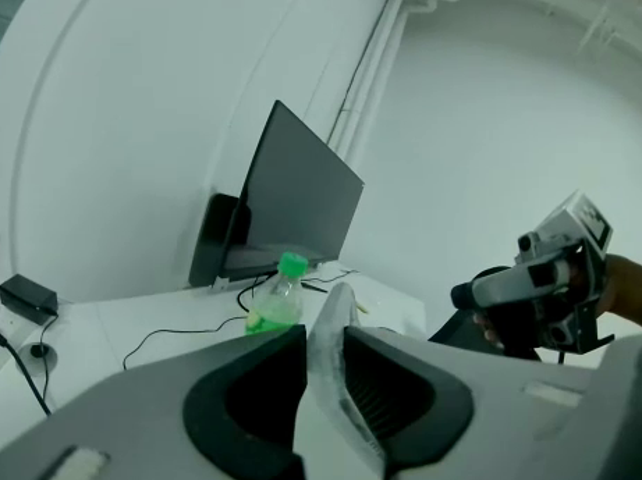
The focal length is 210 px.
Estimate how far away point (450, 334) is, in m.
0.603
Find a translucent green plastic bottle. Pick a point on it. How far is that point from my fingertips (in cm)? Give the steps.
Where the fingertips would meet: pixel (345, 325), depth ≈ 11.0 cm
Translucent green plastic bottle: pixel (275, 309), depth ≈ 20.7 cm
Ahead = object depth − fingertip depth = 20.7 − 11.0 = 9.7 cm
Right of the fingertips ≈ -6.6 cm
Down from the fingertips ≈ 3.1 cm
Straight-line distance = √(ahead² + right² + down²) = √(9.7² + (-6.6)² + 3.1²) = 12.1 cm
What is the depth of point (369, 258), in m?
1.259
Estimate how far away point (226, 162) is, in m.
0.540
